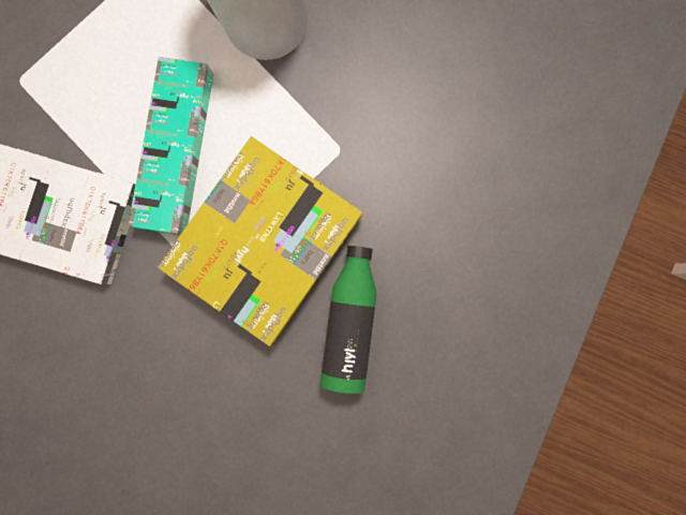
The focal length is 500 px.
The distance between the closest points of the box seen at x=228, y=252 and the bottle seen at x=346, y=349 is 7 mm.
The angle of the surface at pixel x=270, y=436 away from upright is 90 degrees.
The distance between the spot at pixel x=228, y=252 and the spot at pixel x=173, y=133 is 156 mm.
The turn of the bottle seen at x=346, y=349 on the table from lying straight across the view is 83 degrees.
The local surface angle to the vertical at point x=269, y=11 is 2 degrees.
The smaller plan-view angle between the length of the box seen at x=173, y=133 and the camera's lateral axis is 81 degrees.
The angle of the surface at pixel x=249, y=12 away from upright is 2 degrees.
